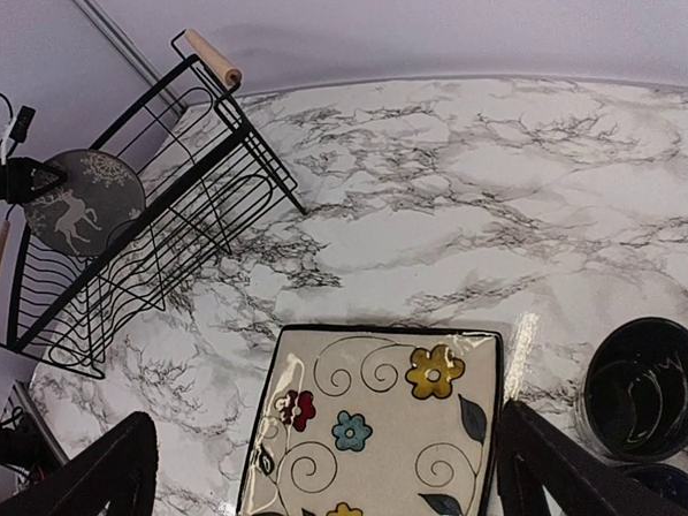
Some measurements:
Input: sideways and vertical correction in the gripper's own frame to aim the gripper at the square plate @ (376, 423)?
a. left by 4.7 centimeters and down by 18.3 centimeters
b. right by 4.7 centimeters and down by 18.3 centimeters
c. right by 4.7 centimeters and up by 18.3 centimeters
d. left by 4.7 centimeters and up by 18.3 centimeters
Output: b.
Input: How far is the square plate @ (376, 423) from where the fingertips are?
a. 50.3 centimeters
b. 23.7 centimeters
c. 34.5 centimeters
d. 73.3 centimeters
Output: b.
